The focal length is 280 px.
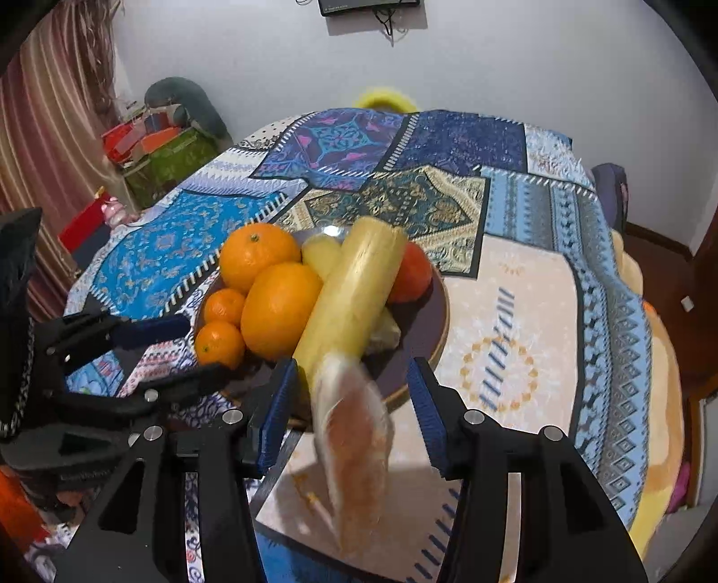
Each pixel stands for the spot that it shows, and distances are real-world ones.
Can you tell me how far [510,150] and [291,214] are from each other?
0.326 m

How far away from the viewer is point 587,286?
17.1cm

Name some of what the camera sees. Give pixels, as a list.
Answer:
- blurred pomelo wedge [355,444]

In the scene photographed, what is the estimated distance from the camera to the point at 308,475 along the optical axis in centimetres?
13.6

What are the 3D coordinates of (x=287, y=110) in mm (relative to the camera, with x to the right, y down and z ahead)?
(-309, -916, 1118)

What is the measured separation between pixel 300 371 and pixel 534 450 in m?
0.104

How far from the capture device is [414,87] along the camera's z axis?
0.893 metres

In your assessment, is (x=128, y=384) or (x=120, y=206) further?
(x=120, y=206)

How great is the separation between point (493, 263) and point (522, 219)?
0.104m

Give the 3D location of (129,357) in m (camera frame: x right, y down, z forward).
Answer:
(-0.227, 0.062, 0.213)

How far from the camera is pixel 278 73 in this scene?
96.2 centimetres

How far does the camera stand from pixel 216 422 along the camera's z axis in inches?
2.81

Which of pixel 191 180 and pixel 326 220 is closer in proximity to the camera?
pixel 326 220

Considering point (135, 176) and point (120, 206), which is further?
point (135, 176)

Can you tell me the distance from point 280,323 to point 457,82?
120.5 cm

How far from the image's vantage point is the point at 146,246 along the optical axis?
0.981ft

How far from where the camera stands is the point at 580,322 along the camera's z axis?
0.158 metres

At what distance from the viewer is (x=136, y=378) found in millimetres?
187
